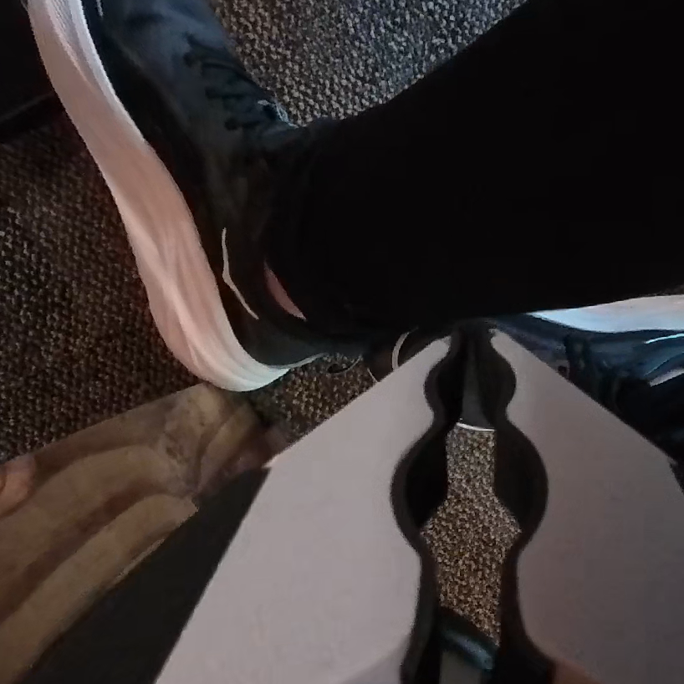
estimated depth of the point at (104, 91) (cm): 43.8
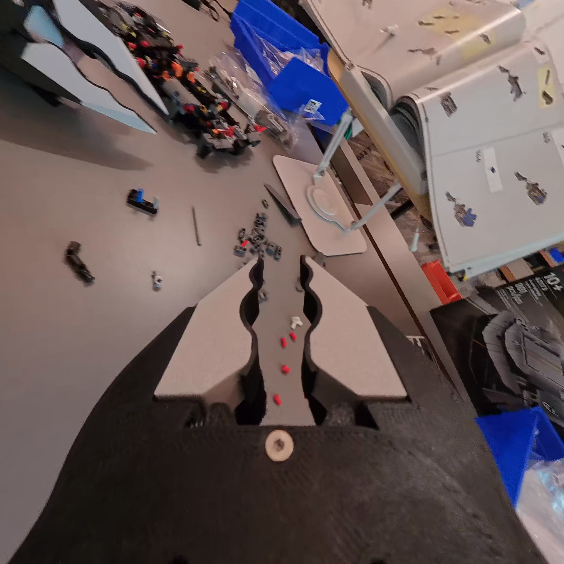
estimated depth of the point at (402, 45) (cm): 32.5
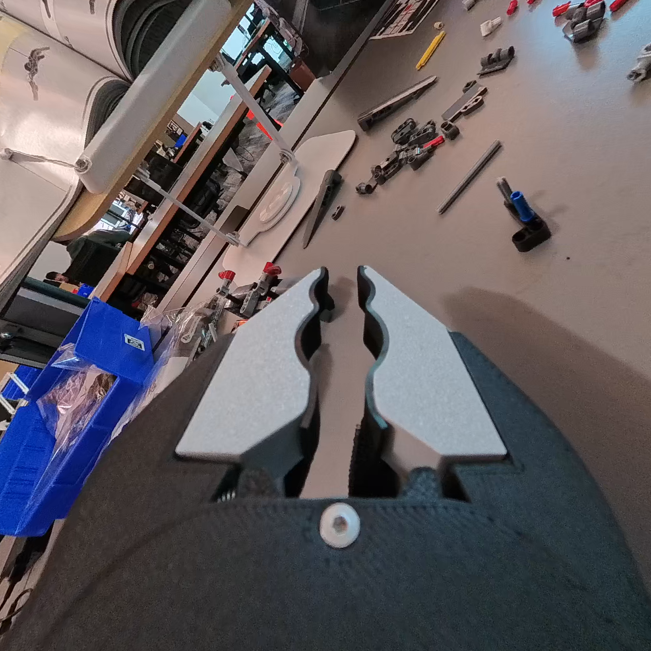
estimated depth of the point at (448, 415) (cm): 7.1
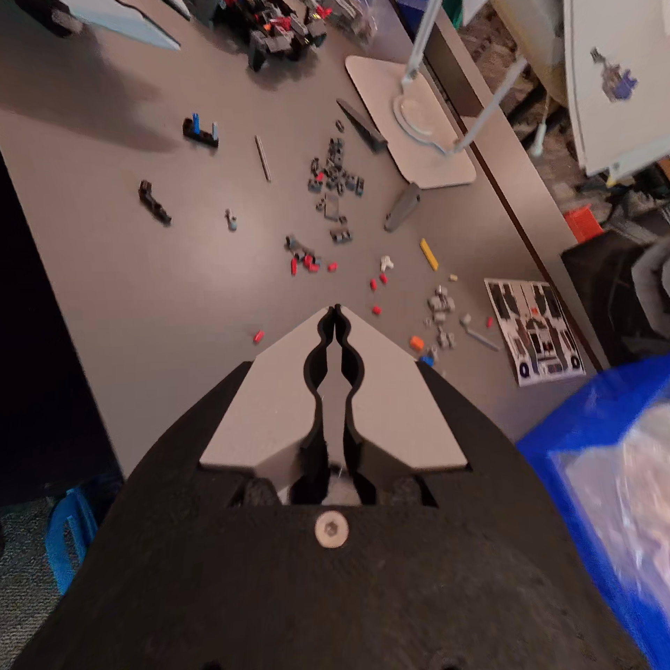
estimated depth of the point at (67, 314) (cm): 19.4
